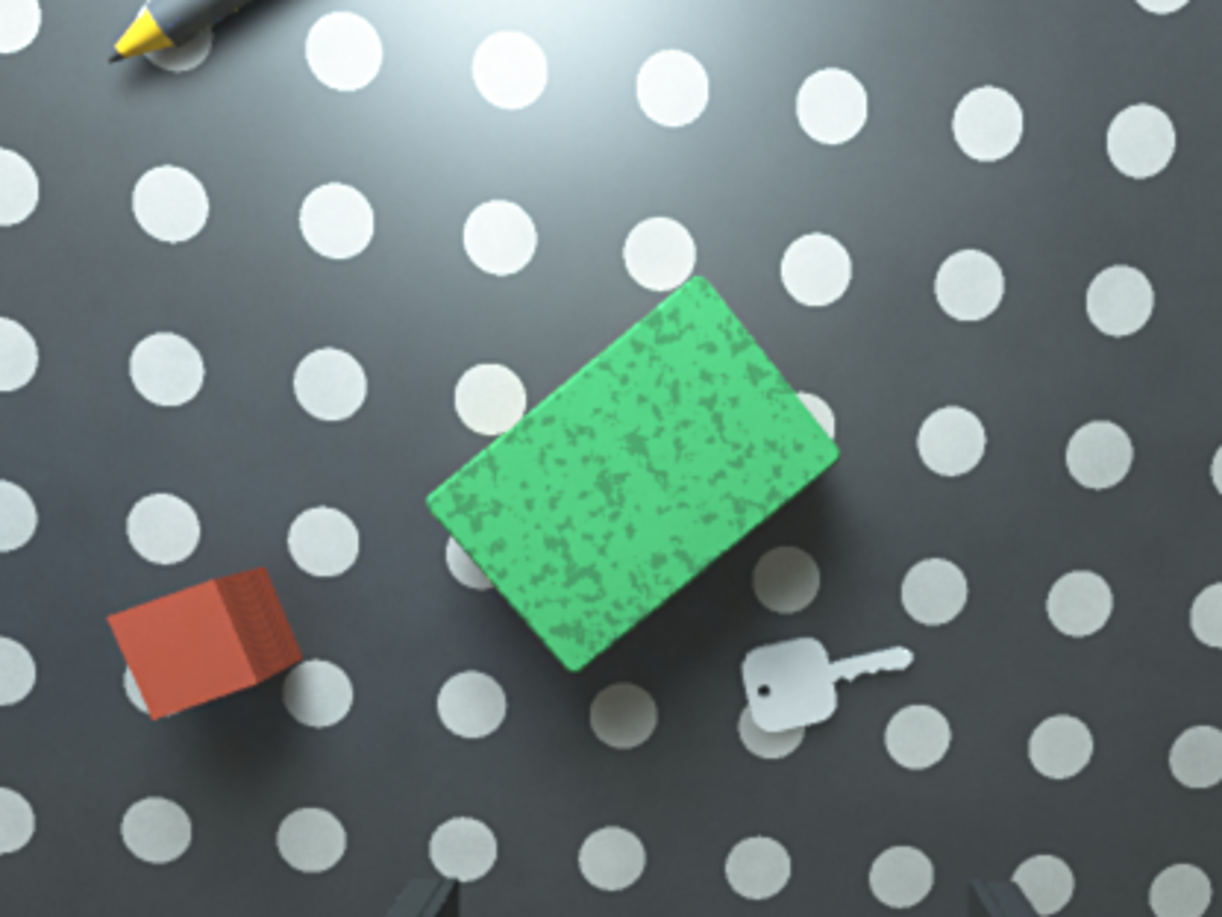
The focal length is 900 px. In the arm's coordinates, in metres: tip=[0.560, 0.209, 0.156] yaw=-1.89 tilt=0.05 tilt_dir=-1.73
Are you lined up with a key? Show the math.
Key: pixel (803, 680)
Where the gripper would land: (698, 732)
Error right in the picture ~ 0.030 m
Error up in the picture ~ 0.016 m
Picture right, in the arm's axes = (cos(yaw), sin(yaw)) = (cos(-1.89), sin(-1.89)) = (-0.314, -0.949)
Picture up, in the arm's axes = (-sin(yaw), cos(yaw)) = (0.949, -0.314)
Move = error right * picture right + error up * picture up = 0.030 * (-0.314, -0.949) + 0.016 * (0.949, -0.314) = (0.006, -0.033) m
Target = tip + move = (0.560, 0.209) + (0.006, -0.033) = (0.566, 0.176) m
Length of the move = sqrt(0.006**2 + (-0.033)**2) = 0.034 m
Lined up (within 0.02 m)? 0.034 >= 0.02, so no
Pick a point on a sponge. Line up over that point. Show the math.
Sponge: pixel (635, 477)
Where the gripper would land: (698, 732)
Error right in the picture ~ -0.017 m
Error up in the picture ~ 0.077 m
Picture right, in the arm's axes = (cos(yaw), sin(yaw)) = (cos(-1.89), sin(-1.89)) = (-0.314, -0.949)
Picture up, in the arm's axes = (-sin(yaw), cos(yaw)) = (0.949, -0.314)
Move = error right * picture right + error up * picture up = -0.017 * (-0.314, -0.949) + 0.077 * (0.949, -0.314) = (0.078, -0.008) m
Target = tip + move = (0.560, 0.209) + (0.078, -0.008) = (0.638, 0.201) m
Length of the move = sqrt(0.078**2 + (-0.008)**2) = 0.078 m
Lined up to begin with (within 0.02 m)? 0.078 >= 0.02, so no
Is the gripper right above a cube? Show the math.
Cube: pixel (207, 642)
Where the gripper would land: (698, 732)
Error right in the picture ~ -0.127 m
Error up in the picture ~ 0.035 m
Picture right, in the arm's axes = (cos(yaw), sin(yaw)) = (cos(-1.89), sin(-1.89)) = (-0.314, -0.949)
Picture up, in the arm's axes = (-sin(yaw), cos(yaw)) = (0.949, -0.314)
Move = error right * picture right + error up * picture up = -0.127 * (-0.314, -0.949) + 0.035 * (0.949, -0.314) = (0.073, 0.110) m
Target = tip + move = (0.560, 0.209) + (0.073, 0.110) = (0.633, 0.319) m
Length of the move = sqrt(0.073**2 + 0.110**2) = 0.132 m
Lined up (within 0.02 m)? 0.132 >= 0.02, so no
